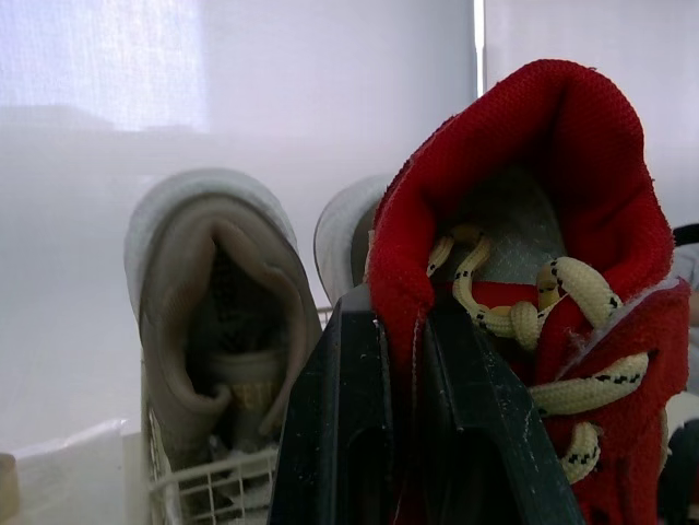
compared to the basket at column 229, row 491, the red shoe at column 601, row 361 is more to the right in this shot.
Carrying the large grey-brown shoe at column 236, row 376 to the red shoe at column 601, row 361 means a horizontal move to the right in the frame.
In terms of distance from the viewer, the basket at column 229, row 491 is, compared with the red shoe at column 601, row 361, farther.
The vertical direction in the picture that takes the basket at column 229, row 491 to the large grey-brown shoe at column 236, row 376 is up.
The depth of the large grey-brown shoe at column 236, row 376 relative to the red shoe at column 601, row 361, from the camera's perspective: farther.
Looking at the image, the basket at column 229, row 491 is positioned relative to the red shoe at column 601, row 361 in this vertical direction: down.
